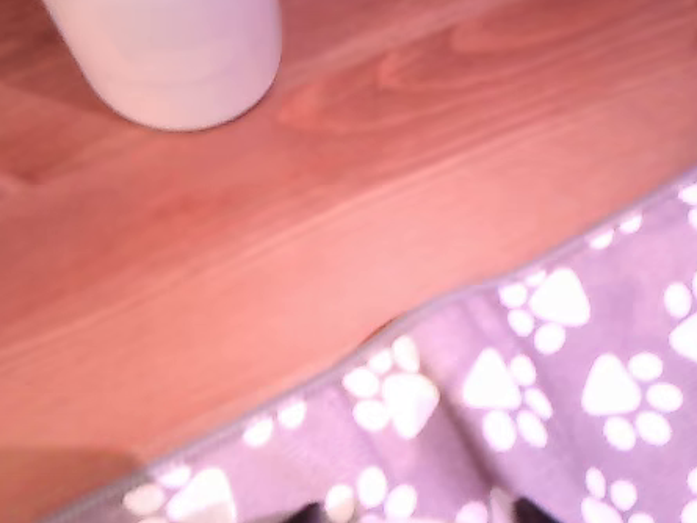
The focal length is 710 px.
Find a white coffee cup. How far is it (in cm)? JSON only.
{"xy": [179, 55], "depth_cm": 20.9}
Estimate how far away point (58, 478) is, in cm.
21.6
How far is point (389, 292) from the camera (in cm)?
23.6
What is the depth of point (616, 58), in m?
0.262
